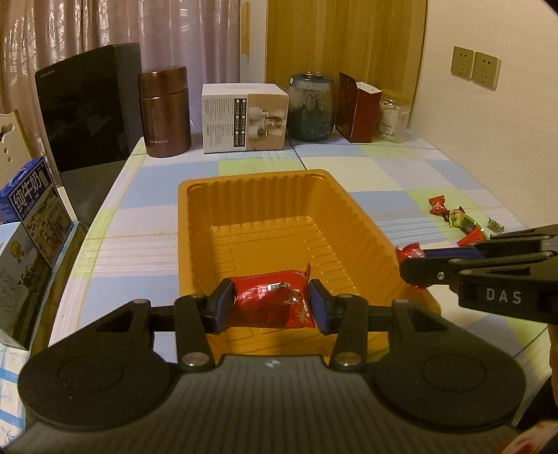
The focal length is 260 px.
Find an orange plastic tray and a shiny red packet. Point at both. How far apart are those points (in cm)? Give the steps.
Orange plastic tray: pixel (258, 222), depth ≈ 37.7 cm
Shiny red packet: pixel (272, 300), depth ≈ 14.1 cm
Offset across the image ≈ 4.5 cm
Depth offset = 37.7 − 14.1 = 23.6 cm
Distance = √(offset across the image² + depth offset²) = √(4.5² + 23.6²) = 24.0 cm
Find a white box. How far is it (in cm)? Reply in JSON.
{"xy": [243, 117], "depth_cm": 51.8}
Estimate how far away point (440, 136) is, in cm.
65.1
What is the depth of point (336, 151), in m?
0.59
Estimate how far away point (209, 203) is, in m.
0.35
